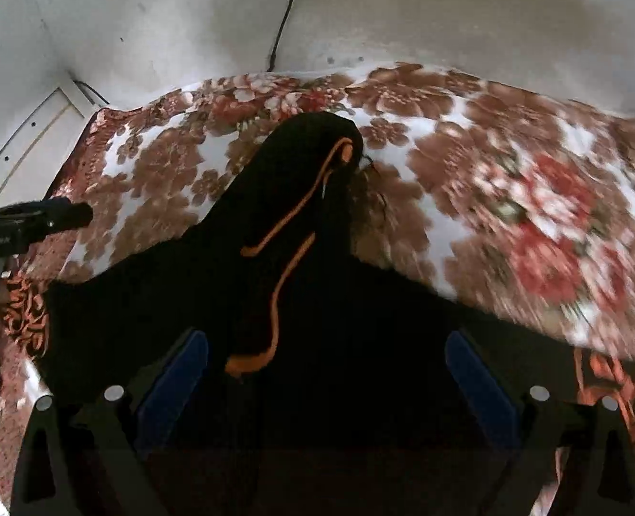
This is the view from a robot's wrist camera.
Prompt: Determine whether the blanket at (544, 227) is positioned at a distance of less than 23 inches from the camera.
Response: Yep

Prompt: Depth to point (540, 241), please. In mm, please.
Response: 363 millimeters

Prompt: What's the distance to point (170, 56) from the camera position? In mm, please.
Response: 563 millimeters

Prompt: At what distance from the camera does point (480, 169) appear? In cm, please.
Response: 42.5 centimeters

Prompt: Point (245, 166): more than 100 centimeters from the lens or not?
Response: Nope

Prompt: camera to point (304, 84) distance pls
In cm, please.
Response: 55.3 centimeters

